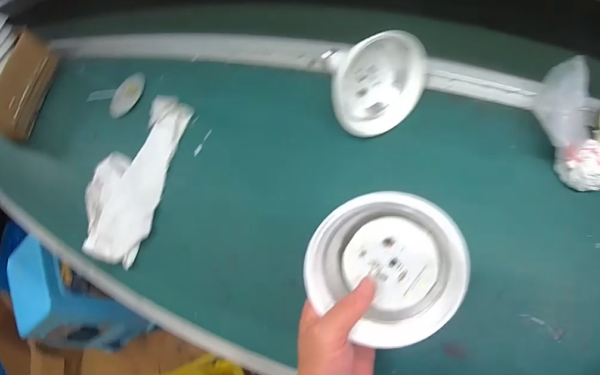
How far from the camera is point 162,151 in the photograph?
20.10 inches

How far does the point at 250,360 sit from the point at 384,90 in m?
0.361

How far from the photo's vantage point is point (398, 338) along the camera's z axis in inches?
10.04

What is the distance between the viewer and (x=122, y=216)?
0.484m

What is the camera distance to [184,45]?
558mm

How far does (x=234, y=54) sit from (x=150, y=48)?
194 millimetres

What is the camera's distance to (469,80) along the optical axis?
0.399 metres

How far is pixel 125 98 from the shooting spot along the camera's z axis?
0.560m

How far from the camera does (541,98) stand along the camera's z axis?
313 mm

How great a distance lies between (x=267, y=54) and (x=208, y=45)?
0.117 meters

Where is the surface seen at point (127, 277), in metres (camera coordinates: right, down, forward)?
(-0.258, 0.126, 0.481)

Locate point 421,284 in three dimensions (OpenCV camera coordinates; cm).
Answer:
(9.6, 7.9, 27.8)

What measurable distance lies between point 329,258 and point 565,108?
0.895 ft

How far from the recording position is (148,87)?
0.565m

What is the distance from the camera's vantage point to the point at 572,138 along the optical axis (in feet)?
0.940

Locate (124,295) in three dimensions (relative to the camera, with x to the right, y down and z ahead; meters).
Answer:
(-0.263, 0.149, 0.472)
